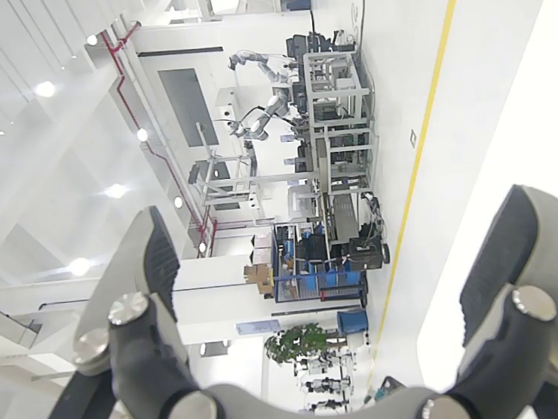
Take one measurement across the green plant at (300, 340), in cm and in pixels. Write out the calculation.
Actual size ≈ 107.2 cm
Edges: (266, 352), (325, 333)
Apparent size = √((325 − 266)² + (352 − 333)²) = 62 px
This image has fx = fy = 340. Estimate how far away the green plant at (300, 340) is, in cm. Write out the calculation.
Distance = focal length × actual size ÷ apparent size = 340 × 107.2 ÷ 62 = 587.9 cm
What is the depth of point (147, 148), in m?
6.67
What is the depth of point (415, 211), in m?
2.94
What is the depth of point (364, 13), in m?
4.06
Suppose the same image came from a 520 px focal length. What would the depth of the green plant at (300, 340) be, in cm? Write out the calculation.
Distance = focal length × actual size ÷ apparent size = 520 × 107.2 ÷ 62 = 899.1 cm
